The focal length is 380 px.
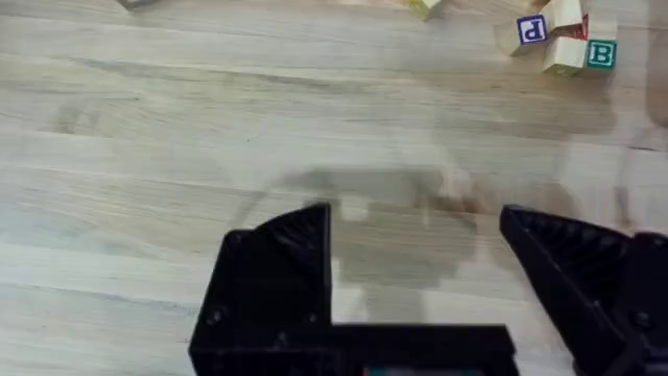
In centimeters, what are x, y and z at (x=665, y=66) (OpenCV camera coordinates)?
(37.4, -14.0, 42.5)

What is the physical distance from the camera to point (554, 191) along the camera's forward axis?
42.3cm

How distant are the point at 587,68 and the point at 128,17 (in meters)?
0.521

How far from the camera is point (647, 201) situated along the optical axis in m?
0.419

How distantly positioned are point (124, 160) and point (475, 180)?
404 millimetres

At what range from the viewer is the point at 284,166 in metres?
0.436

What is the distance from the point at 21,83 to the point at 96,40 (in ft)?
0.341

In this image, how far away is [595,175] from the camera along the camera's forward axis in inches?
16.63

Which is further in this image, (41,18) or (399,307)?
(41,18)

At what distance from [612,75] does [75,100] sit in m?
0.620

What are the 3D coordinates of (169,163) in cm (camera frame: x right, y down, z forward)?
(-18.8, -3.3, 44.2)

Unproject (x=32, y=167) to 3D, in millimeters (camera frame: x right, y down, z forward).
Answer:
(-352, -28, 448)

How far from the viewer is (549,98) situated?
42.8 cm

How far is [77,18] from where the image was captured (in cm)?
45.6

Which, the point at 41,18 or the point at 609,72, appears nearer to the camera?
the point at 609,72

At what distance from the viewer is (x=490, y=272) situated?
42.2 cm

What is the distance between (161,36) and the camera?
0.450 m

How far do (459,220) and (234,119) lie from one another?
0.282 meters

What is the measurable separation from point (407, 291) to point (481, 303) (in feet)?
0.270

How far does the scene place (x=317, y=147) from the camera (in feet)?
1.430
